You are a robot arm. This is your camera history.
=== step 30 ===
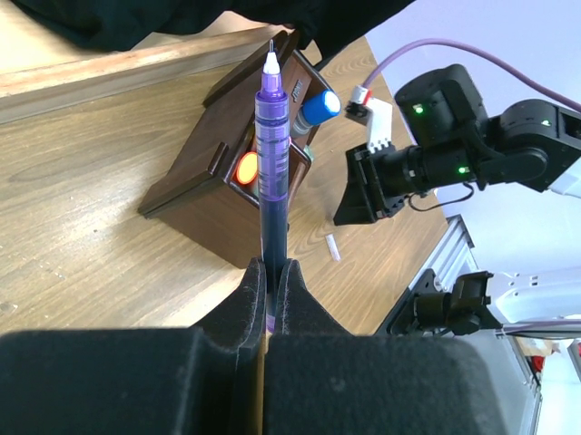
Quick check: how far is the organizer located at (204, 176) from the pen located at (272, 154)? 17.5 centimeters.
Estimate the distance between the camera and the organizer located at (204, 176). 26.9 centimeters.
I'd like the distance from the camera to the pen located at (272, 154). 10.6 centimeters.
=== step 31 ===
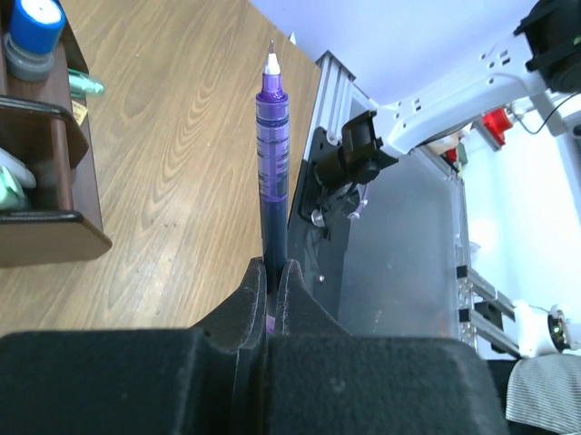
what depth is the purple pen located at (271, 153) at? 10.5 centimeters.
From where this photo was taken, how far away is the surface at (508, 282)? 196.3 centimeters.
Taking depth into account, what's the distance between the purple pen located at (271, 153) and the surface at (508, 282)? 224.7 centimeters.
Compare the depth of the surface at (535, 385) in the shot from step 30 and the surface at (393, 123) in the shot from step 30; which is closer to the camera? The surface at (393, 123) in the shot from step 30.
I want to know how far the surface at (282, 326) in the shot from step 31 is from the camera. 8.1 centimeters.
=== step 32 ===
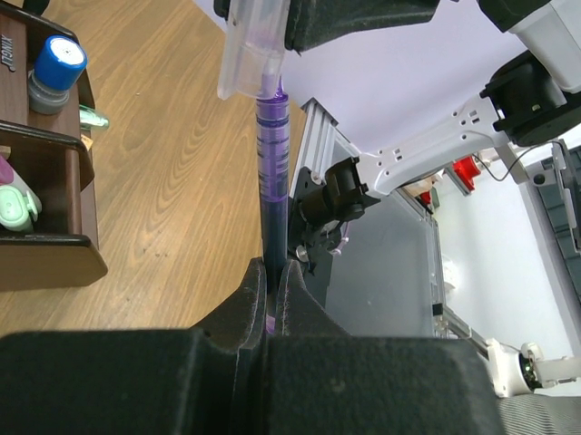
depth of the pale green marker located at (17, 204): 19.3 centimeters.
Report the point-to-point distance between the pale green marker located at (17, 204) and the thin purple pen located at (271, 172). 16.7 centimeters.
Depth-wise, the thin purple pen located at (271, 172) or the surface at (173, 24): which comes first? The thin purple pen located at (271, 172).
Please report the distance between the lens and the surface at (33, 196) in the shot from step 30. 30.1 centimeters.
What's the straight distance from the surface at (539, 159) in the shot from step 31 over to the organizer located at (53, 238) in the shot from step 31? 257.2 centimeters.
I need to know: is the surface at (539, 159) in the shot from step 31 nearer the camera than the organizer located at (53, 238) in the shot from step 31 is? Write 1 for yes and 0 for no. 0
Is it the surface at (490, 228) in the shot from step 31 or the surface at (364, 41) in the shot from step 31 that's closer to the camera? The surface at (364, 41) in the shot from step 31.
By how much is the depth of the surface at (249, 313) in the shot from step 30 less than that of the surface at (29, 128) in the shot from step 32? 14.7 centimeters.
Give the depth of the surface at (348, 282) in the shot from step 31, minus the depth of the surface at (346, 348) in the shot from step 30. 55.8 centimeters.
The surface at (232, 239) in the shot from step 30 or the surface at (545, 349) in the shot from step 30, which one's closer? The surface at (232, 239) in the shot from step 30.
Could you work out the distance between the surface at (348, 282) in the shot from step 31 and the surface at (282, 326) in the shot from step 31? 52.5 centimeters.
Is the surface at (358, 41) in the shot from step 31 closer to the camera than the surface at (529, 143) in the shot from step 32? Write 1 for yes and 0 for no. 0
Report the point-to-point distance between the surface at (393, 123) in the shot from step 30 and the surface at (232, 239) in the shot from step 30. 52.3 centimeters.
